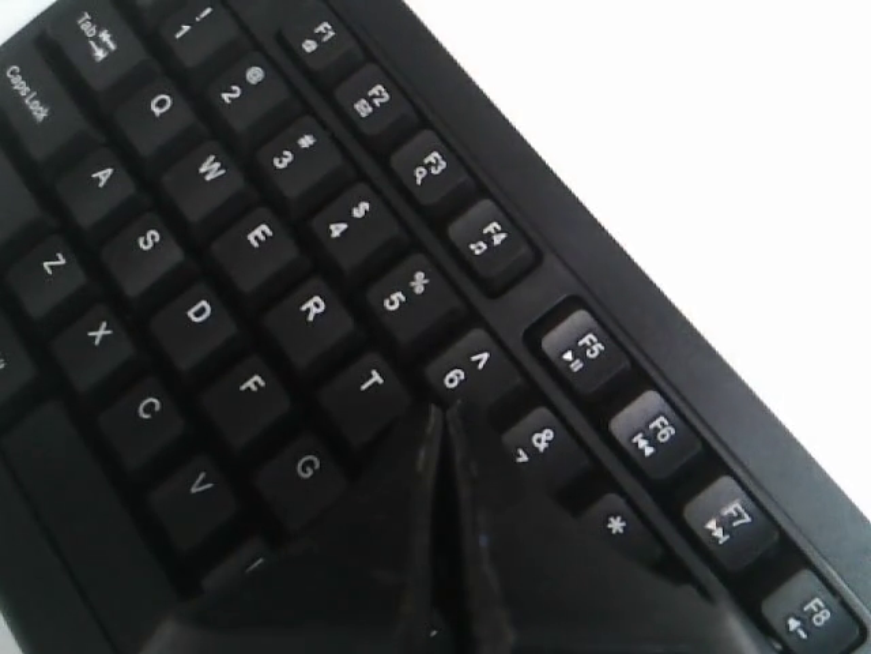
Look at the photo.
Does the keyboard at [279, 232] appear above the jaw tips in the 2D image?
yes
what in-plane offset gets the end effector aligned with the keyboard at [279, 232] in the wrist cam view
left: 3.3 cm; up: 3.8 cm
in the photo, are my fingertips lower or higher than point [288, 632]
higher
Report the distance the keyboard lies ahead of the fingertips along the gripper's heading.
3.4 cm
